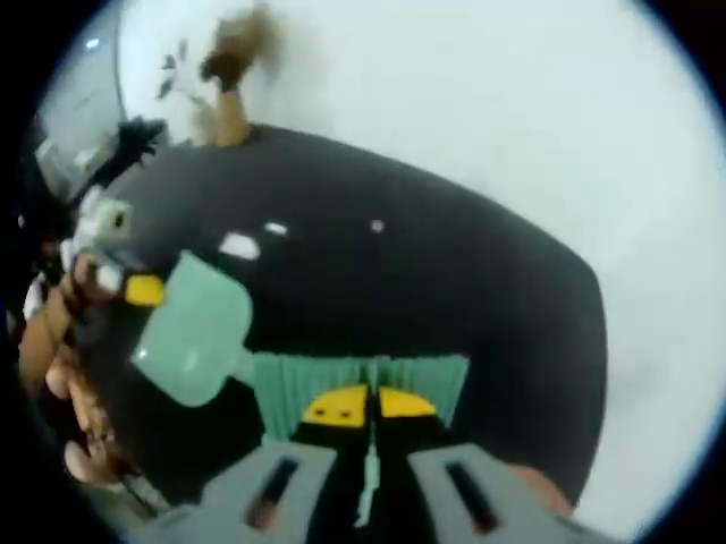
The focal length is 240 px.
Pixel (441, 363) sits 4.7 inches from the camera.
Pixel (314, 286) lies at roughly 10.5 inches from the camera.
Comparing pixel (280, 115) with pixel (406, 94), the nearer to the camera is pixel (406, 94).
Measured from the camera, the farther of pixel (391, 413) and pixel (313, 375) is pixel (313, 375).
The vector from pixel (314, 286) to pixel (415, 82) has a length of 15.3 inches.
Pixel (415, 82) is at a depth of 12.6 inches.
